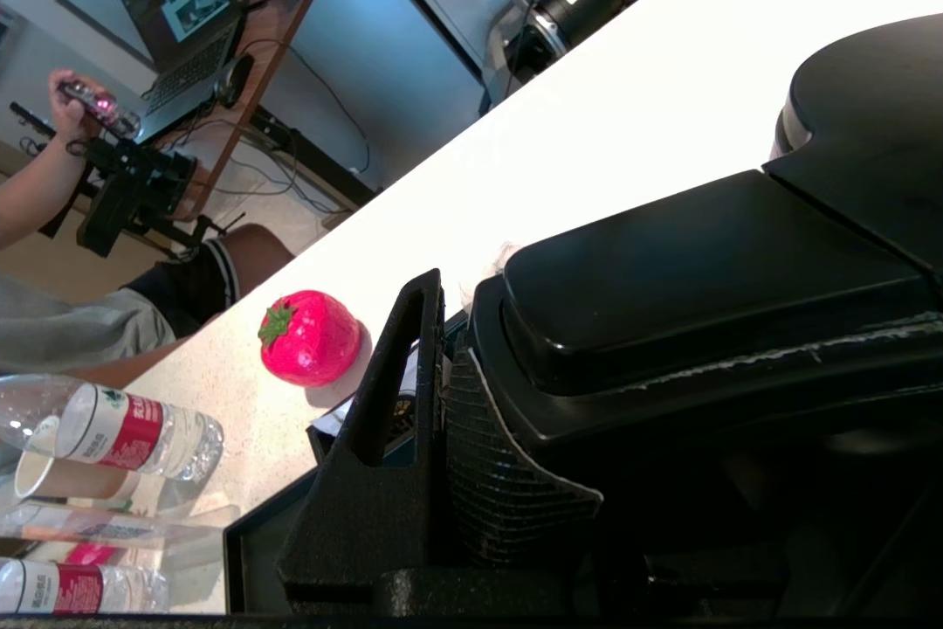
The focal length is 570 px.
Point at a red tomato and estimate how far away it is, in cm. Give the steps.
Location: (311, 328)
Edge pixels: (264, 317), (353, 361)
Apparent span = √((353 - 264)² + (361 - 317)²) = 99 px
Actual span ≈ 8.0 cm
Distance from the camera = focal length × actual span / apparent span = 570 × 8.0 / 99 = 46.1 cm
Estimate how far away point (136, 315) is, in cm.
110.2
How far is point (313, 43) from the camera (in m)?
1.517
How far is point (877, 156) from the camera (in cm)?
8.0
